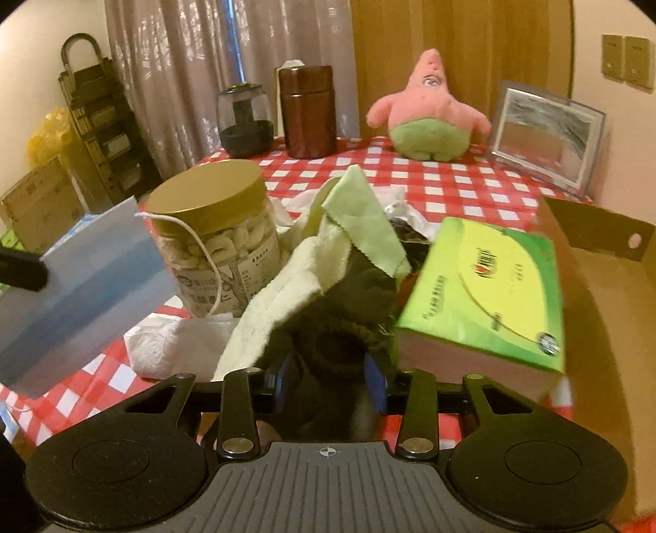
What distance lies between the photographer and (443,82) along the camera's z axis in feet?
1.570

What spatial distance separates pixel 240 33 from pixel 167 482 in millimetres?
1796

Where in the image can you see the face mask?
(78,283)

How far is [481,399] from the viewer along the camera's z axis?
69mm

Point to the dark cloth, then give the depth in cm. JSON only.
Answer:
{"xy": [348, 312], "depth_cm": 20.2}

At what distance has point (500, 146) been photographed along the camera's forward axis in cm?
47.3

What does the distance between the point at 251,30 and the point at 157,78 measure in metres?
0.732

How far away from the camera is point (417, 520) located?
0.122ft

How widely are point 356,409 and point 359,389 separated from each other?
0.013m

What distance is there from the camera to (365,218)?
0.760 feet

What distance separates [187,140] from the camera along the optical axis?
66.35 inches

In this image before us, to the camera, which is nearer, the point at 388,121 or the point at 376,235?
the point at 376,235

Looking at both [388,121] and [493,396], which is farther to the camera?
[388,121]

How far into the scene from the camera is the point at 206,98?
145.4 cm

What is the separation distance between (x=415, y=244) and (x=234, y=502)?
253mm

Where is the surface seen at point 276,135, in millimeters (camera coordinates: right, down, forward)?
(-130, -381, 715)

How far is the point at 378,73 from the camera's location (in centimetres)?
54.5

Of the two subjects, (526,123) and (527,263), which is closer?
(527,263)

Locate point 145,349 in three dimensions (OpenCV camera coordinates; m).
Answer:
(-0.151, 0.054, 0.219)
